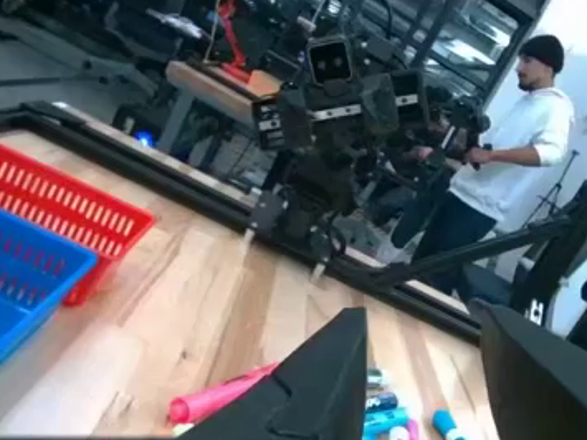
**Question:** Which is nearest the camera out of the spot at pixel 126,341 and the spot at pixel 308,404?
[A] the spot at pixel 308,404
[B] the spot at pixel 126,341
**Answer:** [A]

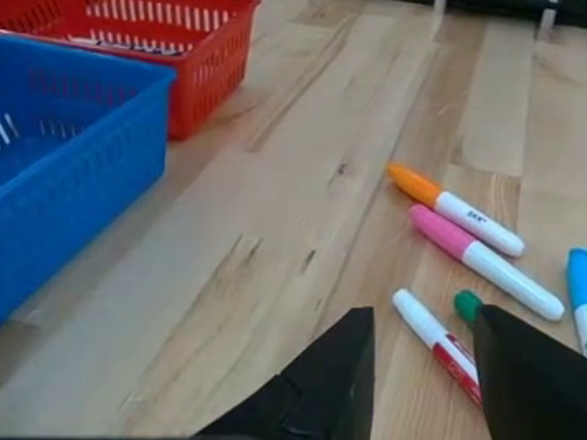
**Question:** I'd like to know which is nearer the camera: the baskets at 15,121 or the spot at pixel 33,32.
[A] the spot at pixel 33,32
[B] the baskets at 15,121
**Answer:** [B]

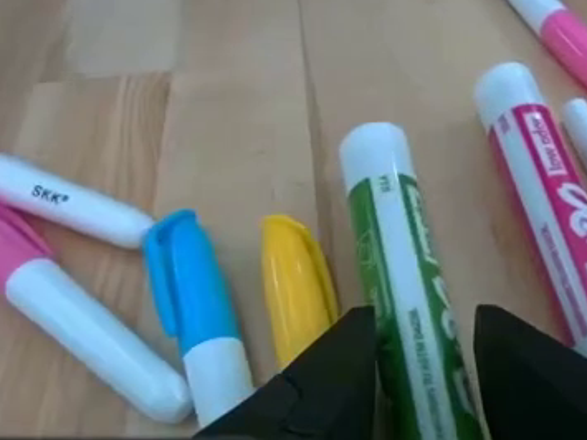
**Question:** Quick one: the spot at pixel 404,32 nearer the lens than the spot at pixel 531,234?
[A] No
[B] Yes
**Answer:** [A]

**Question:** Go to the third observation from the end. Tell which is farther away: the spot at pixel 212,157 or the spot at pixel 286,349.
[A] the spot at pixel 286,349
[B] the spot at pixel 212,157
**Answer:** [B]

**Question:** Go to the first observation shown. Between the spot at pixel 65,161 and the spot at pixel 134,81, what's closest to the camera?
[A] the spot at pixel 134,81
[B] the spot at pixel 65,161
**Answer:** [B]

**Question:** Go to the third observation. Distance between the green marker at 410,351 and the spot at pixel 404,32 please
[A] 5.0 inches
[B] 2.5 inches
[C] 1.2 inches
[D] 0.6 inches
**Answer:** [A]

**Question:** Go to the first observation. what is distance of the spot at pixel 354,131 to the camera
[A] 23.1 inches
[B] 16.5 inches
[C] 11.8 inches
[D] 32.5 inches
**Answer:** [A]

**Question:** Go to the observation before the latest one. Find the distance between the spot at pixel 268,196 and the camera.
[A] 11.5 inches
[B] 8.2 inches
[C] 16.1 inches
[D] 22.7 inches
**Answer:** [A]

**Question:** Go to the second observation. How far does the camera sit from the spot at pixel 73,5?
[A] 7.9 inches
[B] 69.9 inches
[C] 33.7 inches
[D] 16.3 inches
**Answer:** [D]

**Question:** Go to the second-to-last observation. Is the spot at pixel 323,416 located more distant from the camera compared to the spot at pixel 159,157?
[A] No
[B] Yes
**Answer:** [A]

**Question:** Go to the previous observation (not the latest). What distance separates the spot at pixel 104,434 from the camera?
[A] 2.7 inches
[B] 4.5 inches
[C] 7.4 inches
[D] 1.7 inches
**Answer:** [C]

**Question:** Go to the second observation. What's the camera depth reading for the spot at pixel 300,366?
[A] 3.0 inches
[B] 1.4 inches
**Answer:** [A]

